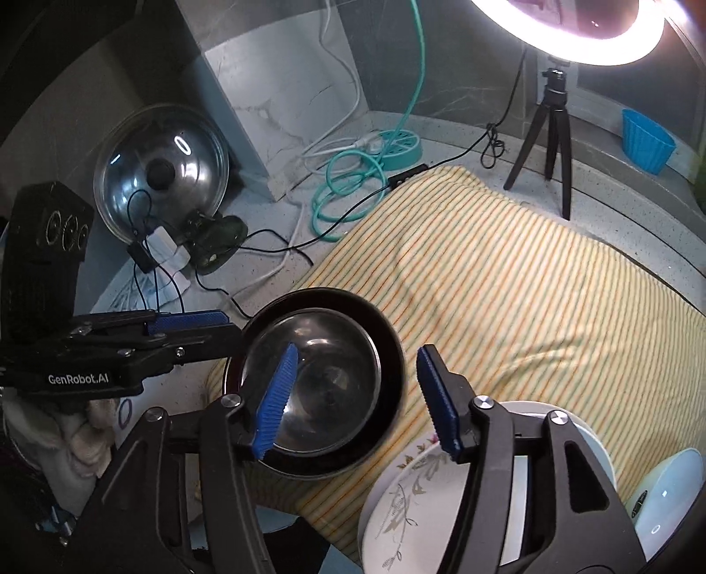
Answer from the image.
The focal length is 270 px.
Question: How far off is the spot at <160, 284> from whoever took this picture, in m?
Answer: 0.389 metres.

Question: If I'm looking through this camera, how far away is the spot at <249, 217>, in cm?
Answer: 48.8 centimetres.

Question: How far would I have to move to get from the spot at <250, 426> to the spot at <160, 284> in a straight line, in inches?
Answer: 17.6 inches.

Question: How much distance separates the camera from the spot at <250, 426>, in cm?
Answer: 6.8 centimetres.

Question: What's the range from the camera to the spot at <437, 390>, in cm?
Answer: 8.6 centimetres.

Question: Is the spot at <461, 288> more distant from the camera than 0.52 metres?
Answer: Nope.

